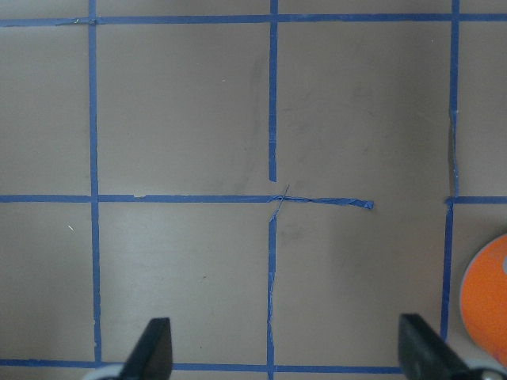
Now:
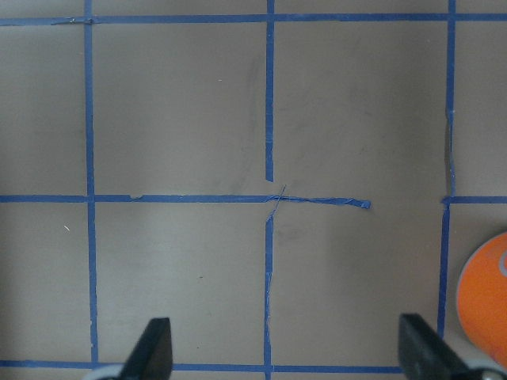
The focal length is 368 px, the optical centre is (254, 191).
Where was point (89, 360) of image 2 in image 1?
[92, 359]
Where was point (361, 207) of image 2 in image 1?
[364, 207]
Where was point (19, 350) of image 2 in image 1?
[23, 349]
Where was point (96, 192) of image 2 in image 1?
[100, 192]
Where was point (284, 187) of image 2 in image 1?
[287, 187]
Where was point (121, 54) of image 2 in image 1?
[125, 54]
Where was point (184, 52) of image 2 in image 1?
[188, 53]
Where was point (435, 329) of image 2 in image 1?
[437, 330]
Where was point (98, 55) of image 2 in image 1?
[102, 55]
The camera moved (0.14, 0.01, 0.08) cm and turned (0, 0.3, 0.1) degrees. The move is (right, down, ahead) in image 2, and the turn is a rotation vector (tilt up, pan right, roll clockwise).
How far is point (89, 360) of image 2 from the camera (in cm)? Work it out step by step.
Match in image 1: (92, 359)
Lens distortion: small
Without the rotation = (92, 359) rotated by (0, -0.3, -0.1) degrees = (90, 360)
Parallax in x = 90 - 89 = 1 px, too small to triangulate
Depth by eye ≈ 52.4 cm
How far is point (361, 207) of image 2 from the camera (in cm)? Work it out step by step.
Match in image 1: (364, 207)
Lens distortion: small
Without the rotation = (364, 207) rotated by (0, -0.3, -0.1) degrees = (362, 207)
Parallax in x = 362 - 361 = 1 px, too small to triangulate
Depth by eye ≈ 49.7 cm
